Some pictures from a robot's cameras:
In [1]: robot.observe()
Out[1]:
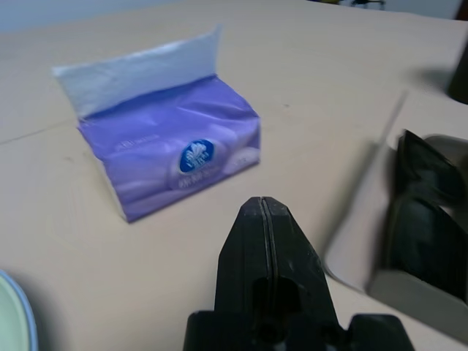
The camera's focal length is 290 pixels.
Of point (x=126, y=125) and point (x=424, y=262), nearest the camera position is point (x=424, y=262).
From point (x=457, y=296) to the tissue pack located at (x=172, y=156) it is 16.8cm.
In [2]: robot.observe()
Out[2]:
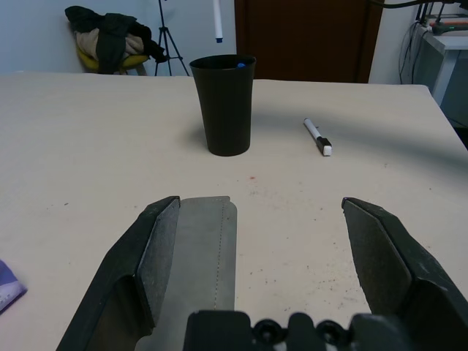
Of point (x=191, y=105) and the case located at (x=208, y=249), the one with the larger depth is point (x=191, y=105).
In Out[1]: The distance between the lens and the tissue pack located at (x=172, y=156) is 18.9cm.
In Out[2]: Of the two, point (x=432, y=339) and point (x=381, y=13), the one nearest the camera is point (x=432, y=339).
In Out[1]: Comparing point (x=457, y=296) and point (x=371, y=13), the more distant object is point (x=371, y=13).
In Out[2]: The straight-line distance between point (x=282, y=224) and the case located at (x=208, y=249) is 8.5cm.
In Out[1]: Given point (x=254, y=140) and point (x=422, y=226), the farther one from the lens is point (x=254, y=140).
